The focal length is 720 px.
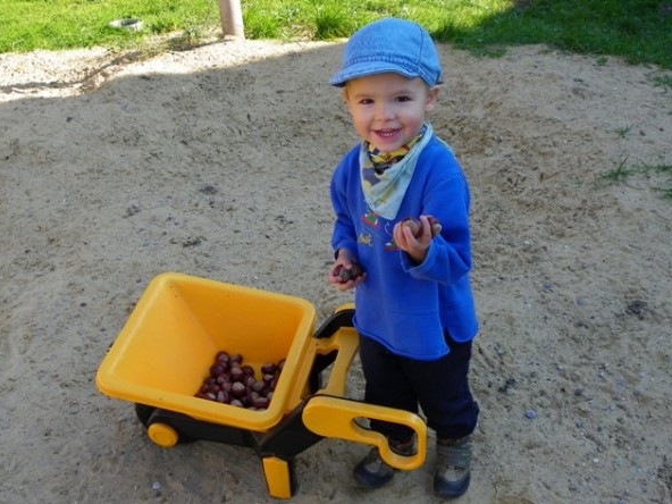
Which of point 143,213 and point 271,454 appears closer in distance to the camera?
point 271,454

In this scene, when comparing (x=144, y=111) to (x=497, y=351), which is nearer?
(x=497, y=351)

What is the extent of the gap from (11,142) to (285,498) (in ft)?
8.63

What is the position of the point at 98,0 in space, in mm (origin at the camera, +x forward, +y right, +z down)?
(5923, -1966, -2078)

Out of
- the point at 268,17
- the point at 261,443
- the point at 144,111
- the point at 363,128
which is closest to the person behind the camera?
the point at 363,128

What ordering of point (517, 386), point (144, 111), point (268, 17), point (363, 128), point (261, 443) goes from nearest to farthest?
point (363, 128), point (261, 443), point (517, 386), point (144, 111), point (268, 17)

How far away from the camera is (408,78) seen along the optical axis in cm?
145

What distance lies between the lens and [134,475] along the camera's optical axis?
6.87 ft

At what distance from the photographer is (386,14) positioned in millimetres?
5200

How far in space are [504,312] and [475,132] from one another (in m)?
1.44

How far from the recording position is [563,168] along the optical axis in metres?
3.32

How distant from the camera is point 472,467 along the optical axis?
2081mm

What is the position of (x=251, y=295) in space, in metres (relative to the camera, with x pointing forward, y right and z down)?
(2.20, -0.26, 0.13)

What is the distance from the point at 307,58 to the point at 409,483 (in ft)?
10.2

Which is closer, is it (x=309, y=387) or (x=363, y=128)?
(x=363, y=128)

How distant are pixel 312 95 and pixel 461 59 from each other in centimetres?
96

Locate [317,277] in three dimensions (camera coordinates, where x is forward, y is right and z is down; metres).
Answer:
(2.84, -0.07, 0.10)

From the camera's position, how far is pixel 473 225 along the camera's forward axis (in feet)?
10.4

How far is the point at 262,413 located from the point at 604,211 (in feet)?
6.15

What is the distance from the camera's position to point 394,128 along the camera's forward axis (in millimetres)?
1483

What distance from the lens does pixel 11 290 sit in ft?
9.42

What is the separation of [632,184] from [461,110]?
111cm

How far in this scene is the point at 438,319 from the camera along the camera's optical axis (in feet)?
5.44
